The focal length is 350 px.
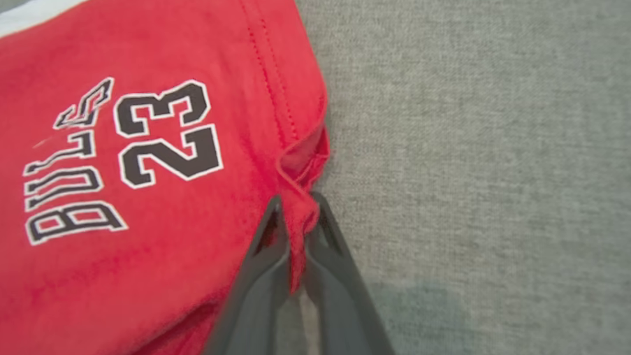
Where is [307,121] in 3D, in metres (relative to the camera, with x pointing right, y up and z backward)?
(-0.003, 0.017, -0.107)

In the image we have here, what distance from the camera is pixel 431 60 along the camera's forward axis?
120 mm

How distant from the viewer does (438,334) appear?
0.091 meters

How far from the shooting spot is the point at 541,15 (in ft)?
0.409

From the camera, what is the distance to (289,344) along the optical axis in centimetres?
9.2

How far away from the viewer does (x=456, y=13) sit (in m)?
0.128

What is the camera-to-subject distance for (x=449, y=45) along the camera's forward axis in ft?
0.402

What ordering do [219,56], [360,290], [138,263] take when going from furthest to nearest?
1. [219,56]
2. [138,263]
3. [360,290]

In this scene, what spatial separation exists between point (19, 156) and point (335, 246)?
11.2 cm

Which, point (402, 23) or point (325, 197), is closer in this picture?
point (325, 197)

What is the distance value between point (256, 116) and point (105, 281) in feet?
0.212

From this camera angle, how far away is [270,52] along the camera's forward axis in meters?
0.117

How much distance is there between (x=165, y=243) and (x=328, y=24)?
3.83 inches

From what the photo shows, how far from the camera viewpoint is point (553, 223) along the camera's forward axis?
98 millimetres

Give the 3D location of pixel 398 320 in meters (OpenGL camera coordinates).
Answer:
(0.021, -0.037, -0.093)

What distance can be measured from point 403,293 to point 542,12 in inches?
4.29

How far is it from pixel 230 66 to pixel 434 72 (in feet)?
0.225

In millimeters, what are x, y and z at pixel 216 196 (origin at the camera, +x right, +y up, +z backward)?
(-30, -6, -101)

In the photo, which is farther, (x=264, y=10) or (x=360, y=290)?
(x=264, y=10)

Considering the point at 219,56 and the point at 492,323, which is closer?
the point at 492,323

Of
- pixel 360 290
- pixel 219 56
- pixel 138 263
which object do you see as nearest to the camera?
pixel 360 290

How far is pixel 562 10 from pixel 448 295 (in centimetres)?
10.8

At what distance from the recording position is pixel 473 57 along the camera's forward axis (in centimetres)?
12.0
